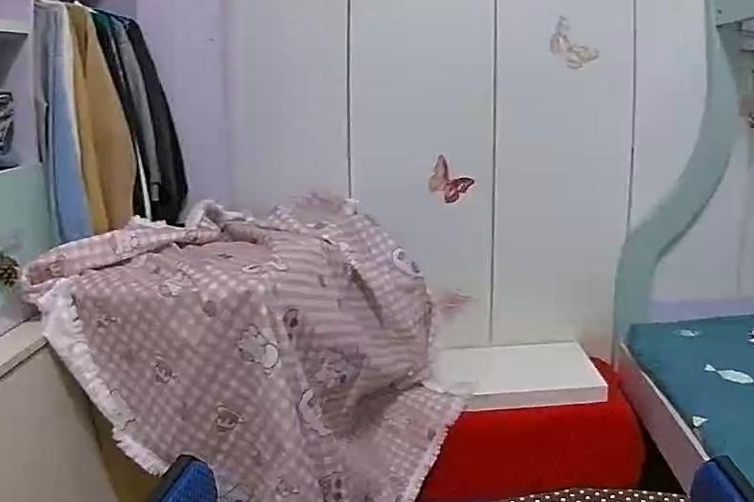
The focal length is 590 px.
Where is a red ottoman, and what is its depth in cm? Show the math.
Pixel: (493, 456)
Edge pixels: (444, 443), (636, 420)
Apparent span = sqrt((636 - 444)**2 + (443 - 420)**2) = 193 px
Actual span ~ 50.0 cm
Distance from the camera = focal length * actual span / apparent span = 590 * 50.0 / 193 = 152.8 cm
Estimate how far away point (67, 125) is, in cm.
96.6
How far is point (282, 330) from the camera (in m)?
0.93
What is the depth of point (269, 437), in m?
0.93
